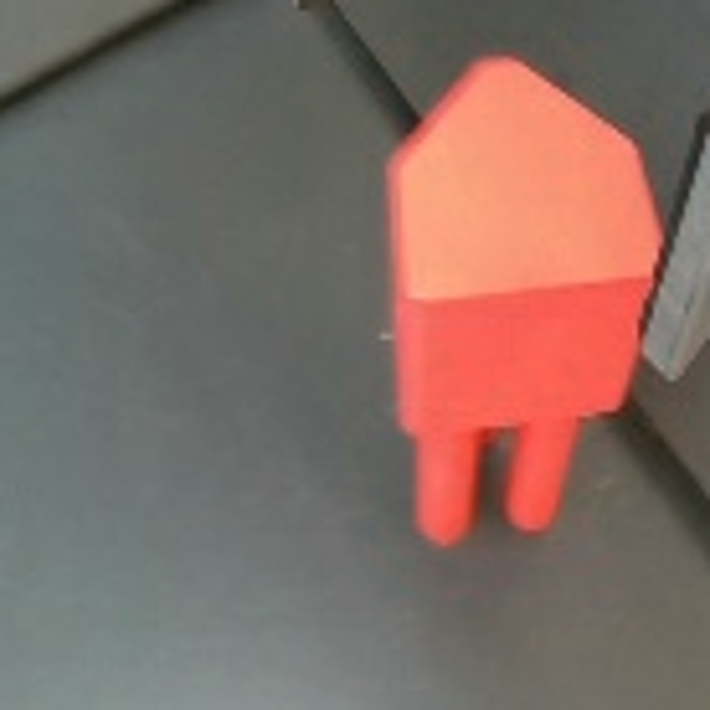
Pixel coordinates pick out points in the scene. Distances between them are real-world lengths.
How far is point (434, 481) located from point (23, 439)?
5.17 inches

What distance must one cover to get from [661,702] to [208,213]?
19.2 cm

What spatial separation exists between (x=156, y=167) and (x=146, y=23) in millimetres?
60

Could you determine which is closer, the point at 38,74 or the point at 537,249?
the point at 537,249

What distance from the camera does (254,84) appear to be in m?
0.322

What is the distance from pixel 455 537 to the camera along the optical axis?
23.7 centimetres

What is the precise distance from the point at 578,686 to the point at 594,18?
0.155m

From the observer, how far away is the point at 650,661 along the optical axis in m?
0.221

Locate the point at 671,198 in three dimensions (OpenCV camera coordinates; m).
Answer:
(0.096, -0.036, 0.236)

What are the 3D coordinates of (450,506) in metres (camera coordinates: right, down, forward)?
(0.027, 0.031, 0.224)

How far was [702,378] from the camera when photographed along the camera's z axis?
0.228 m

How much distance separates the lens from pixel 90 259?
0.289 meters

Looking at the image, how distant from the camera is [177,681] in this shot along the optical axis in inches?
8.95

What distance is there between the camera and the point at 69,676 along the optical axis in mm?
230

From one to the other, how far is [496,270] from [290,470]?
11.4 cm

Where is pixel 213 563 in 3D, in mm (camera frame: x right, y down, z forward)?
(-40, 45, 241)

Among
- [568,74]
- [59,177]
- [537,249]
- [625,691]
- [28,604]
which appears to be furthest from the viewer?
[59,177]

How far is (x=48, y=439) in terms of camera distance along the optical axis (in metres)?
0.260

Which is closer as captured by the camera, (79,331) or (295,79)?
(79,331)

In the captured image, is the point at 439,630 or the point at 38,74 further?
the point at 38,74

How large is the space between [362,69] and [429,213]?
175 millimetres

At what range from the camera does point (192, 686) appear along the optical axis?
8.91 inches

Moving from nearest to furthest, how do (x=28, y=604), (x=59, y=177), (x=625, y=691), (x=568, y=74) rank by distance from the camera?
(x=625, y=691) < (x=28, y=604) < (x=568, y=74) < (x=59, y=177)
